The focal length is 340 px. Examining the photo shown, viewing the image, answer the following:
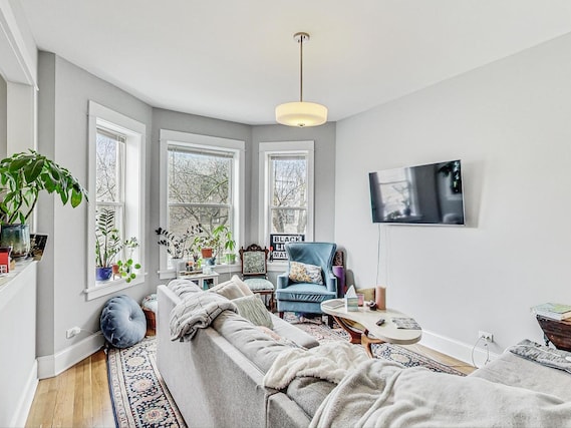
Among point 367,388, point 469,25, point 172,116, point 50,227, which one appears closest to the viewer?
point 367,388

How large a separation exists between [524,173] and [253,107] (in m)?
2.96

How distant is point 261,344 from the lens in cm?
153

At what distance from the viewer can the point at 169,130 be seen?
446cm

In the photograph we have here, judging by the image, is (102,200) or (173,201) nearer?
(102,200)

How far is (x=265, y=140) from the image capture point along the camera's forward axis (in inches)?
199

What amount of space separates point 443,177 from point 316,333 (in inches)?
84.8

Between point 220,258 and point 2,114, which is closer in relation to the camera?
point 2,114

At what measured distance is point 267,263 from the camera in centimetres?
502

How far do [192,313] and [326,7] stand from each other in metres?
2.05

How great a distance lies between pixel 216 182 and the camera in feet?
16.2

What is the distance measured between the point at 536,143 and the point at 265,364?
2.67 m

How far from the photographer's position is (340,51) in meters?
2.78

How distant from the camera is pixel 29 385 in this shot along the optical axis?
253 cm

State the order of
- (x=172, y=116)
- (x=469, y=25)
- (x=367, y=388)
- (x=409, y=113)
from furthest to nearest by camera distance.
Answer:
1. (x=172, y=116)
2. (x=409, y=113)
3. (x=469, y=25)
4. (x=367, y=388)

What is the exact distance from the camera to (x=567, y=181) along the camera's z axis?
96.7 inches

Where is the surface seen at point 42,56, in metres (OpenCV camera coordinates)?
(-1.98, -1.29, 2.89)

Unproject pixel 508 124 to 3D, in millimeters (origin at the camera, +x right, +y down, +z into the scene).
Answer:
(1868, -748, 2824)

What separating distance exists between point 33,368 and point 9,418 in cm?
84

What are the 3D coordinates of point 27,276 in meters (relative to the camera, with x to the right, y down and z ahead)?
(-1.76, 0.43, 2.42)

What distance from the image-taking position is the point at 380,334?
2.56 m

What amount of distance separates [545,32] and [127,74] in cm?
350

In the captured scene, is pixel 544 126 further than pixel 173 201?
No
